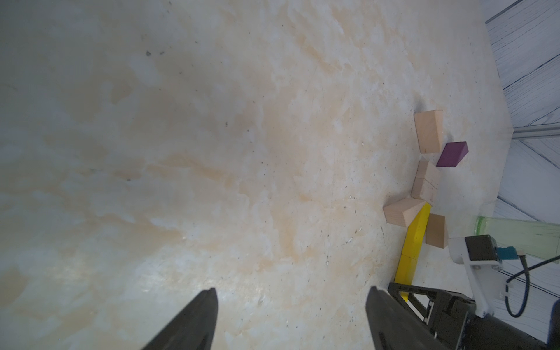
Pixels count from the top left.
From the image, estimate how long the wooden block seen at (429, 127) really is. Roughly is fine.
6 centimetres
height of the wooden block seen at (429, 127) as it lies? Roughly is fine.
3 centimetres
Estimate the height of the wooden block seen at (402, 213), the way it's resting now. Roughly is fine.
3 centimetres
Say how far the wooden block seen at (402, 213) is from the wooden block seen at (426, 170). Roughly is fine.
10 centimetres
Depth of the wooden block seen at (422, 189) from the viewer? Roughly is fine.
31 centimetres
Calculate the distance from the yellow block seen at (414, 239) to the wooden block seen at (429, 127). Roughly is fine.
16 centimetres
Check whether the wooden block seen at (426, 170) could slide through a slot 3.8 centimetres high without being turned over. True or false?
true
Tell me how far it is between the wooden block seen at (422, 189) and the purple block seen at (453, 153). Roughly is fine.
12 centimetres
